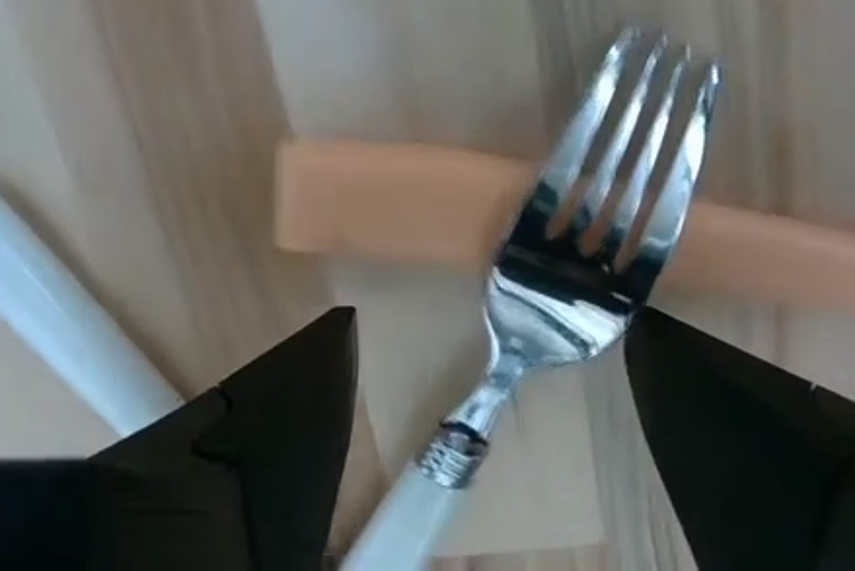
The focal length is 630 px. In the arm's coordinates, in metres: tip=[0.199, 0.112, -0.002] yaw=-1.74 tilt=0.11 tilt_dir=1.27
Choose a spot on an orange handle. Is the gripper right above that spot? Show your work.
Orange handle: at (400, 201)
Spot straight below the gripper: (493, 336)
Offset right in the picture: about -0.015 m
Offset up in the picture: about 0.026 m
Picture right, in the arm's axes = (cos(yaw), sin(yaw)) = (cos(-1.74), sin(-1.74)) = (-0.168, -0.986)
Picture up, in the arm's axes = (-sin(yaw), cos(yaw)) = (0.986, -0.168)
Move = offset right * picture right + offset up * picture up = -0.015 * (-0.168, -0.986) + 0.026 * (0.986, -0.168) = (0.028, 0.010) m
New position = tip + move = (0.199, 0.112) + (0.028, 0.010) = (0.227, 0.122) m
Length of the move = sqrt(0.028^2 + 0.010^2) = 0.030 m
Lined up (within 0.02 m)? 0.030 >= 0.02, so no
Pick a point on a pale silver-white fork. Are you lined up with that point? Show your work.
Pale silver-white fork: at (581, 258)
Spot straight below the gripper: (493, 336)
Offset right in the picture: about 0.013 m
Offset up in the picture: about 0.018 m
Picture right, in the arm's axes = (cos(yaw), sin(yaw)) = (cos(-1.74), sin(-1.74)) = (-0.168, -0.986)
Picture up, in the arm's axes = (-sin(yaw), cos(yaw)) = (0.986, -0.168)
Move = offset right * picture right + offset up * picture up = 0.013 * (-0.168, -0.986) + 0.018 * (0.986, -0.168) = (0.016, -0.016) m
New position = tip + move = (0.199, 0.112) + (0.016, -0.016) = (0.215, 0.096) m
Length of the move = sqrt(0.016^2 + (-0.016)^2) = 0.023 m
Lined up (within 0.02 m)? 0.023 >= 0.02, so no
